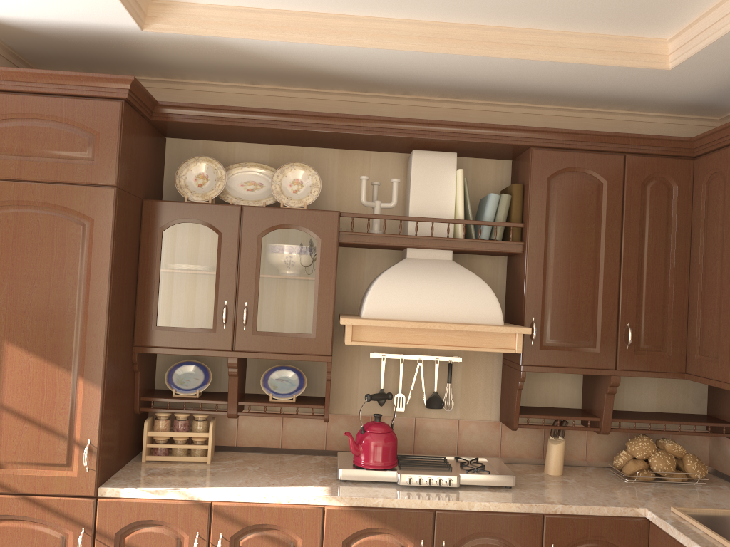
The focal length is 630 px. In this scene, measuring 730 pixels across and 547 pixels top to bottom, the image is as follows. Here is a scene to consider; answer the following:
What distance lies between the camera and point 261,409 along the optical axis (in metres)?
2.88

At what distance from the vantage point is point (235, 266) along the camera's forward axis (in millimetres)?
2587

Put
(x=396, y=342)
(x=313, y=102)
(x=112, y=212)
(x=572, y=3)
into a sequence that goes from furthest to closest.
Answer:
(x=313, y=102), (x=396, y=342), (x=112, y=212), (x=572, y=3)

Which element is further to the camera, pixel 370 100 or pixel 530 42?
pixel 370 100

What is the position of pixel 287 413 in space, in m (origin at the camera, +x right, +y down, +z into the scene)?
(-0.35, 0.64, 2.88)

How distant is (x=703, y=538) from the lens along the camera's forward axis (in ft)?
6.83

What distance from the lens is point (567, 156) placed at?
2675 mm

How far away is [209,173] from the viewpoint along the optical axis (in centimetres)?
273

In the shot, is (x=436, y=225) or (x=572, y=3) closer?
(x=572, y=3)

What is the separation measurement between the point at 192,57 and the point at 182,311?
104 cm

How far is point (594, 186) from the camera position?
8.80 feet

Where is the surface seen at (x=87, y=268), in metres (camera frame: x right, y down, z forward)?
(-1.00, -0.02, 2.27)

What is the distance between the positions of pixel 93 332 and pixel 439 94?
1.77 metres

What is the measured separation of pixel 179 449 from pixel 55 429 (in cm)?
55

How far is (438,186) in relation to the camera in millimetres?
2765

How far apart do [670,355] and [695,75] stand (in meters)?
1.14

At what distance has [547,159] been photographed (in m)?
2.67

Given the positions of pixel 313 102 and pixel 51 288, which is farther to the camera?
pixel 313 102

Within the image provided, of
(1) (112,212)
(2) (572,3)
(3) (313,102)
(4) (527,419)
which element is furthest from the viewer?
(3) (313,102)

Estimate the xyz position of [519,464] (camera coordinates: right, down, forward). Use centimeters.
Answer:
(71, 88, 290)

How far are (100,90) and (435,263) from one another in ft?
4.82

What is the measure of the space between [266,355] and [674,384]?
6.27 feet

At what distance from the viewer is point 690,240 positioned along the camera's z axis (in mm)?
2694
